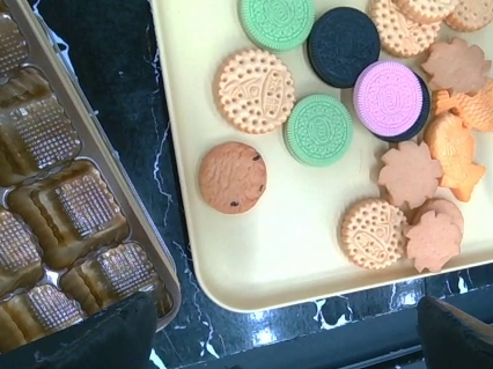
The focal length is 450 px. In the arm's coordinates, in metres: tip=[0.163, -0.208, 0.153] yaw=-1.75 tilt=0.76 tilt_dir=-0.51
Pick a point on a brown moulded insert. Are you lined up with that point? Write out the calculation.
Brown moulded insert: pixel (21, 127)
Where the gripper would land if it went straight down: (223, 243)
Offset right in the image ≈ -0.098 m
Offset up in the image ≈ 0.062 m
Image right, in the arm's axes = (cos(yaw), sin(yaw)) = (cos(-1.75), sin(-1.75)) = (-0.178, -0.984)
Image up, in the arm's axes = (-sin(yaw), cos(yaw)) = (0.984, -0.178)
Move = offset right * image right + offset up * image up = -0.098 * (-0.178, -0.984) + 0.062 * (0.984, -0.178) = (0.078, 0.085) m
New position = tip + move = (0.163, -0.208) + (0.078, 0.085) = (0.241, -0.123) m
Distance to move = sqrt(0.078^2 + 0.085^2) = 0.115 m
Lined up (within 0.02 m)? 0.115 >= 0.02, so no
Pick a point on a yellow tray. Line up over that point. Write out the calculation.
Yellow tray: pixel (267, 257)
Where the gripper would land if it went straight down: (223, 243)
Offset right in the image ≈ 0.028 m
Offset up in the image ≈ -0.010 m
Image right, in the arm's axes = (cos(yaw), sin(yaw)) = (cos(-1.75), sin(-1.75)) = (-0.178, -0.984)
Image up, in the arm's axes = (-sin(yaw), cos(yaw)) = (0.984, -0.178)
Move = offset right * image right + offset up * image up = 0.028 * (-0.178, -0.984) + (-0.010) * (0.984, -0.178) = (-0.015, -0.026) m
New position = tip + move = (0.163, -0.208) + (-0.015, -0.026) = (0.148, -0.234) m
Distance to move = sqrt((-0.015)^2 + (-0.026)^2) = 0.030 m
Lined up to begin with (within 0.02 m)? 0.030 >= 0.02, so no
